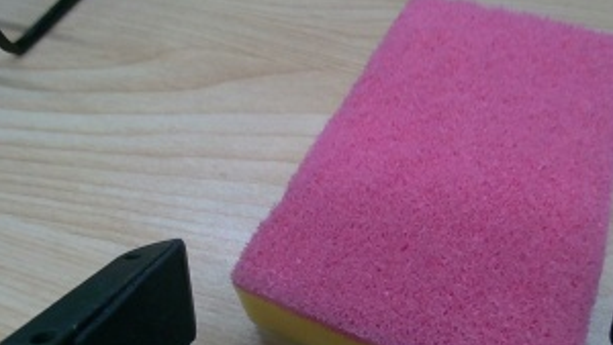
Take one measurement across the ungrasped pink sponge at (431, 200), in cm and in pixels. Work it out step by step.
Actual size ≈ 6.4 cm
Edge pixels: (300, 167), (603, 245)
Size in the image = √((603 − 300)² + (245 − 167)²) = 313 px
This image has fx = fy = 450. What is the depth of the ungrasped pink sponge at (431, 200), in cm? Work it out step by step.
Distance = focal length × actual size ÷ size in the image = 450 × 6.4 ÷ 313 = 9.2 cm
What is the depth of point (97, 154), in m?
0.145
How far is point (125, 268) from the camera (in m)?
0.075
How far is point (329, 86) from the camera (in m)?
0.159
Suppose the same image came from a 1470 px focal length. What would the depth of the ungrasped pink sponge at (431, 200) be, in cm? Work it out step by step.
Distance = focal length × actual size ÷ size in the image = 1470 × 6.4 ÷ 313 = 30.1 cm
